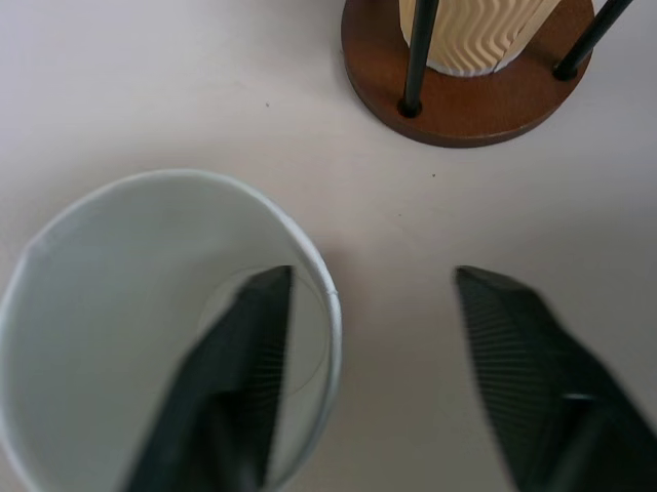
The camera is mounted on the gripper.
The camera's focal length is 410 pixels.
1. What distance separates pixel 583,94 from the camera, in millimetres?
168 millimetres
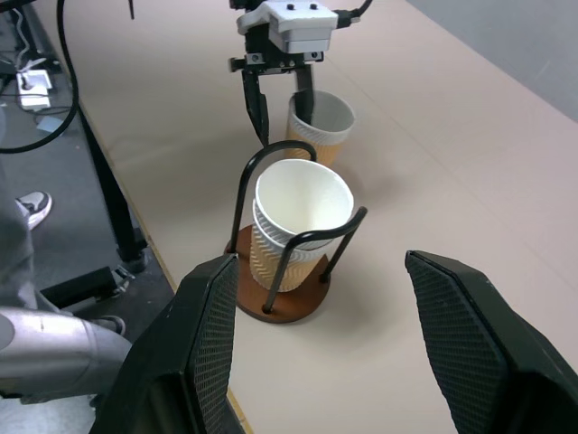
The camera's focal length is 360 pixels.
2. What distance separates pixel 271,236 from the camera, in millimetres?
246 millimetres
